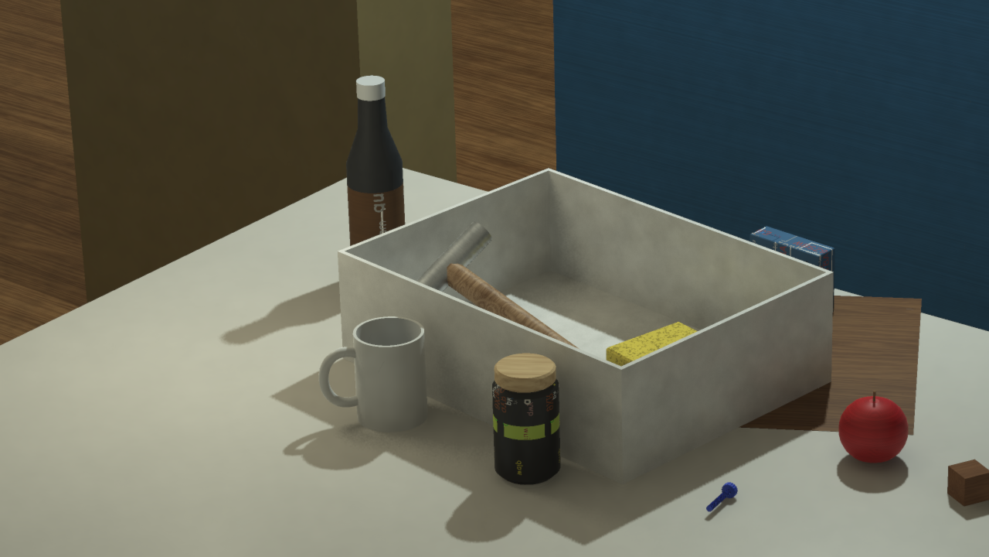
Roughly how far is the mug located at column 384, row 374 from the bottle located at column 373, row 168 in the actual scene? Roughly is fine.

Somewhere around 34 cm.

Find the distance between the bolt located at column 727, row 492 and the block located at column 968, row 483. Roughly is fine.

roughly 22 cm

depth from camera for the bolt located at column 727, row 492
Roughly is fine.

It's 290 cm away.

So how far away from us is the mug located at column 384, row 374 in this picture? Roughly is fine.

Roughly 302 cm.

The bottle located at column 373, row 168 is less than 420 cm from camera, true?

yes

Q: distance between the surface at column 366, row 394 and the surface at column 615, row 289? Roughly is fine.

Roughly 39 cm in a straight line.

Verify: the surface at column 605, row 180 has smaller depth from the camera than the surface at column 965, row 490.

no

